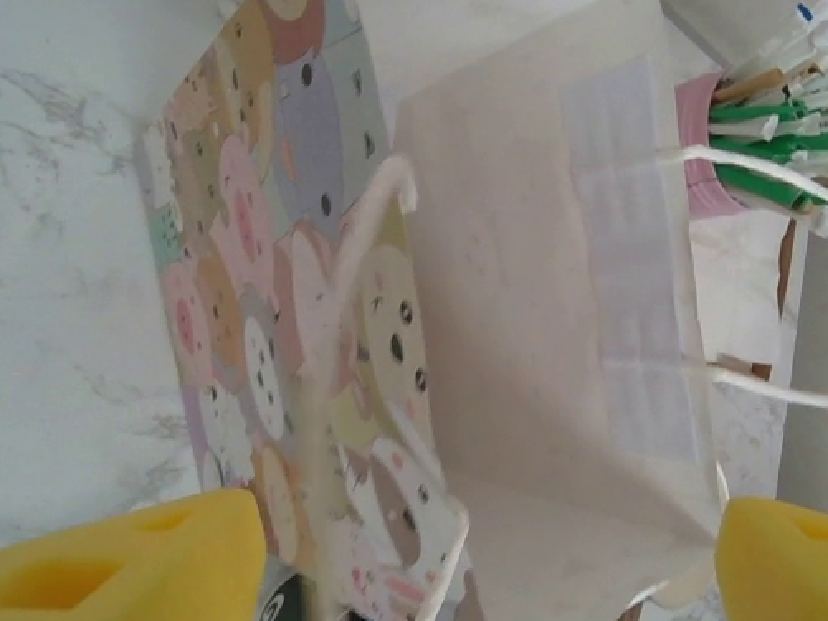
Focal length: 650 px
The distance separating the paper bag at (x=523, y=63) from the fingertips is 210 mm.
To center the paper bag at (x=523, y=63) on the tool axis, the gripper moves 10 mm to the right and 39 mm up.
